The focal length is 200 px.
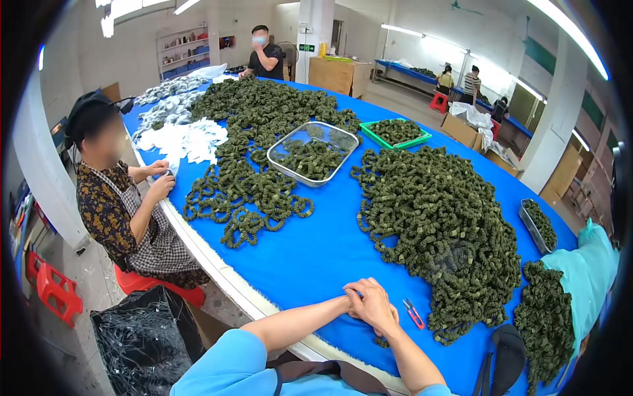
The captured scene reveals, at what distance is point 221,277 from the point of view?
18.11 inches

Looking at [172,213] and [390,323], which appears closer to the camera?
[390,323]

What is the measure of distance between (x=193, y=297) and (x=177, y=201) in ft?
2.16

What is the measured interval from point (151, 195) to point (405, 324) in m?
0.90

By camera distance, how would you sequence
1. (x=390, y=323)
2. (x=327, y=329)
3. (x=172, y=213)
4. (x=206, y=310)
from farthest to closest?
(x=206, y=310) > (x=172, y=213) > (x=327, y=329) > (x=390, y=323)

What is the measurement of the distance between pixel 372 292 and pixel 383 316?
0.06 m

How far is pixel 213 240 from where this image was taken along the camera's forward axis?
53.6cm

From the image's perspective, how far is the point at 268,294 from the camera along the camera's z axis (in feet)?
1.46

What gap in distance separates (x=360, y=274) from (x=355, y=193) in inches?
11.87

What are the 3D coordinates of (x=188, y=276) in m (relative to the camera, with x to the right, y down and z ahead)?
(-0.657, 0.419, 0.816)

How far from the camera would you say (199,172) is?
2.554ft

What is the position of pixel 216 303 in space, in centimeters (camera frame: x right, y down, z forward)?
(-65.3, 71.0, 105.2)

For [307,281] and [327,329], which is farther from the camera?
[307,281]

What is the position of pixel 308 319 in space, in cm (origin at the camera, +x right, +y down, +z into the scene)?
(-2.0, 26.3, 36.7)

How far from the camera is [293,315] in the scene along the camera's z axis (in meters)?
0.37

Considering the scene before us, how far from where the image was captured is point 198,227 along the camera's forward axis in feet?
1.83

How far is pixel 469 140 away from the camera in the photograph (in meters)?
2.21

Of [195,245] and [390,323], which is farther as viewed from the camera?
[195,245]

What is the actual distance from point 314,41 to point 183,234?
3797mm

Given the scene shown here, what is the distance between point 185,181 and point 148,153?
0.43 meters

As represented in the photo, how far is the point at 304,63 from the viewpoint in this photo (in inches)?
127.11

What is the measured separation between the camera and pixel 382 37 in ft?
22.09

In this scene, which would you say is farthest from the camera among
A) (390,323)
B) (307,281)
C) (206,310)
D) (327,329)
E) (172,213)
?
(206,310)
